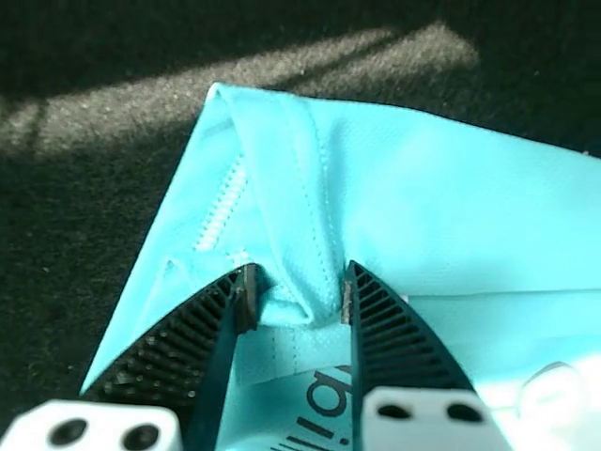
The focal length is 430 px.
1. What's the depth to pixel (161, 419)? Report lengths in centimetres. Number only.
7.4
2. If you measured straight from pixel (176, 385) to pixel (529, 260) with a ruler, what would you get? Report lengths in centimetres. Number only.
9.8
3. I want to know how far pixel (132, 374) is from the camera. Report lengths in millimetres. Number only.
88
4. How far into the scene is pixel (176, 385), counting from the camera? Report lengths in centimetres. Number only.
8.6
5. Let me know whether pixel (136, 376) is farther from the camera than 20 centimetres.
No.
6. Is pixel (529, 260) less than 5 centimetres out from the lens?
No.
